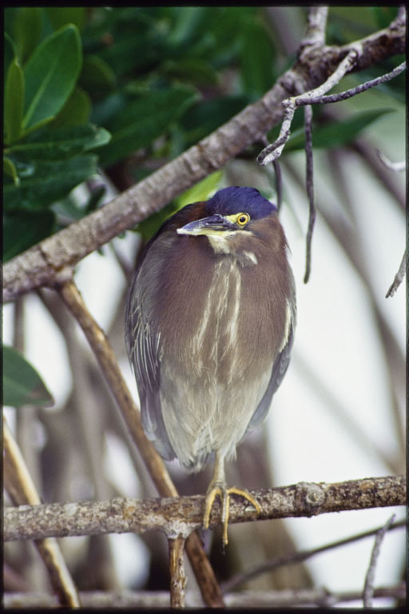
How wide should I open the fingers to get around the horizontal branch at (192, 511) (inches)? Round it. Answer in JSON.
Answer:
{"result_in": 1}
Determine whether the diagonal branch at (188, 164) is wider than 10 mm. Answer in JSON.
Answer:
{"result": true}
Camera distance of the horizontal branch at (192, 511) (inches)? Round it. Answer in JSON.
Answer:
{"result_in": 29}
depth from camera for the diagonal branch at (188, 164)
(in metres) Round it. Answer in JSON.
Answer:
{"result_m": 0.82}
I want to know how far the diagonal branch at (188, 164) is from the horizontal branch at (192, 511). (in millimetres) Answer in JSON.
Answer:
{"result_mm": 292}
